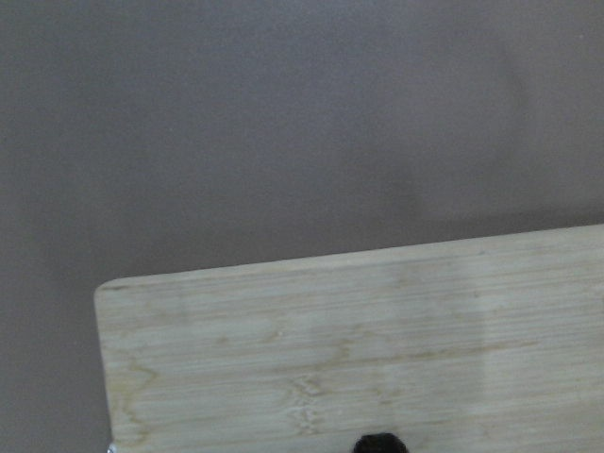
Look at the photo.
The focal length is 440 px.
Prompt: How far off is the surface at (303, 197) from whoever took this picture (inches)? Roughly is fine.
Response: 7 in

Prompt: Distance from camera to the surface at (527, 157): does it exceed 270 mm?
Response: No

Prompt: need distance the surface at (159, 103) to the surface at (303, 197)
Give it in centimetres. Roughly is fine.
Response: 7 cm

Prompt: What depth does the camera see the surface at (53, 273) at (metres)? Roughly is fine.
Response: 0.18 m

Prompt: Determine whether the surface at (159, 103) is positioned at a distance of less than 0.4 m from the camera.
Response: Yes

